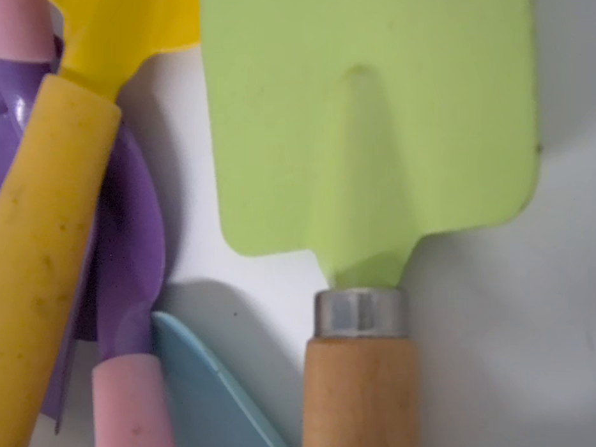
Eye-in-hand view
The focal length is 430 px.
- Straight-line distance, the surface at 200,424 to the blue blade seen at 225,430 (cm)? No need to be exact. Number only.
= 1
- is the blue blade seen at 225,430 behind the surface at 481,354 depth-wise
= Yes
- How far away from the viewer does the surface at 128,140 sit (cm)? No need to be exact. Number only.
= 13
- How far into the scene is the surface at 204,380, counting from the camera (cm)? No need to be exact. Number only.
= 12
